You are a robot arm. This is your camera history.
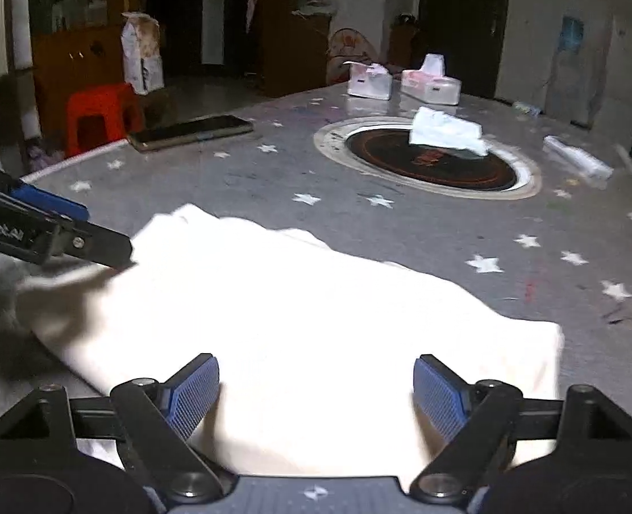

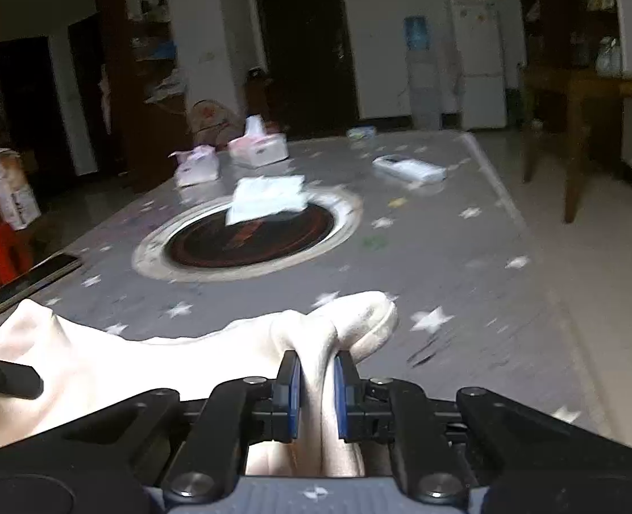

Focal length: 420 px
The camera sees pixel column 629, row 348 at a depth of 1.075 metres.
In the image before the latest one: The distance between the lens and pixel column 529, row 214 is 0.403 metres.
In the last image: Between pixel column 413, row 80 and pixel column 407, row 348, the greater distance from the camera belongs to pixel column 413, row 80.
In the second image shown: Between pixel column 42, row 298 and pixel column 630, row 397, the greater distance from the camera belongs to pixel column 630, row 397.
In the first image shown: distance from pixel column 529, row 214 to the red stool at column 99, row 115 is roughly 1.995 metres
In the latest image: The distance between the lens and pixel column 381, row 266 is 0.415 metres.
